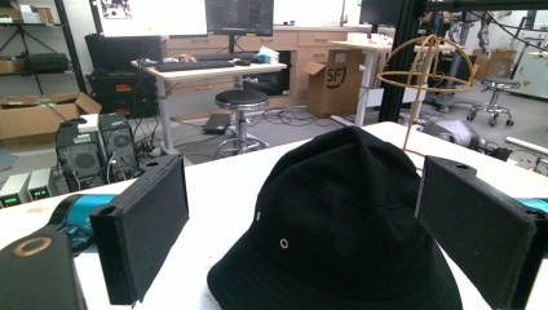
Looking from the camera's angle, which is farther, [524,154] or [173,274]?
[524,154]

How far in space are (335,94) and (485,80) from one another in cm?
191.8

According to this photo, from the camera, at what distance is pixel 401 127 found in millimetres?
808

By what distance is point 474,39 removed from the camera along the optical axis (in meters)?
3.479

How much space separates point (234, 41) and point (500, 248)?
2.170 m

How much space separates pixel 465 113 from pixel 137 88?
11.705 feet

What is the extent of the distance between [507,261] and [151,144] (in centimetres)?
224.9

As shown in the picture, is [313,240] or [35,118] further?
[35,118]

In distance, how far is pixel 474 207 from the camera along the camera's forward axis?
7.2 cm

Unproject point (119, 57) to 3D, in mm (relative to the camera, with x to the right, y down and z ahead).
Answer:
(-1409, -889, 2536)

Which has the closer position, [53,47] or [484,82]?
[53,47]

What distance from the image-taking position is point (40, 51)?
251.5 cm

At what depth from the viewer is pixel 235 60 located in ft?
5.999

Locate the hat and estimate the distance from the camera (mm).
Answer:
[343, 226], 238 mm

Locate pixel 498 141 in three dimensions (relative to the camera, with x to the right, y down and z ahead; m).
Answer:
(2.007, -0.123, 2.495)

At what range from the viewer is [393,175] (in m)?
0.260

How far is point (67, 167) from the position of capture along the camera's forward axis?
1359 millimetres

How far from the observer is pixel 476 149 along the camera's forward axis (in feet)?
6.210
